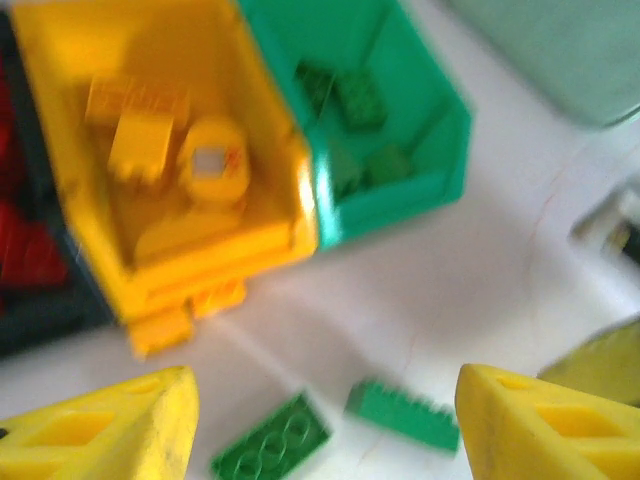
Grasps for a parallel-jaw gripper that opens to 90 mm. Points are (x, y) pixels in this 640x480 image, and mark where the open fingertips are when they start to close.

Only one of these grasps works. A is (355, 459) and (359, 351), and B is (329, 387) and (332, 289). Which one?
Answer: A

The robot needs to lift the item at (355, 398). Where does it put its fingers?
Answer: [[387, 455], [405, 380]]

